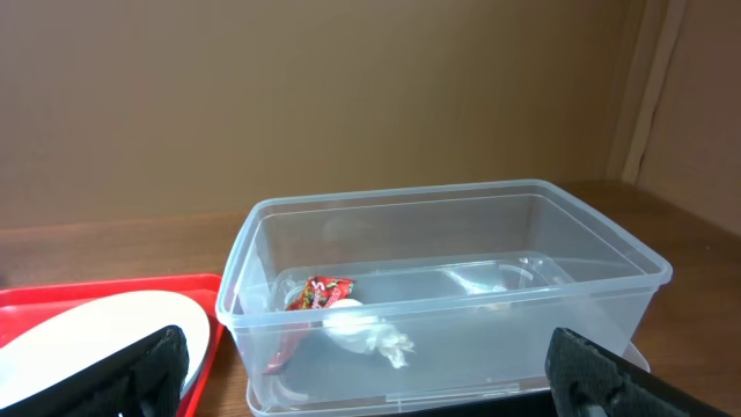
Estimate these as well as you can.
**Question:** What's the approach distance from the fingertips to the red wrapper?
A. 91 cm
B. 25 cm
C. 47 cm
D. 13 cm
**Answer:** B. 25 cm

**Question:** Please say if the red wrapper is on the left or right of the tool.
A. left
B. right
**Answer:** A. left

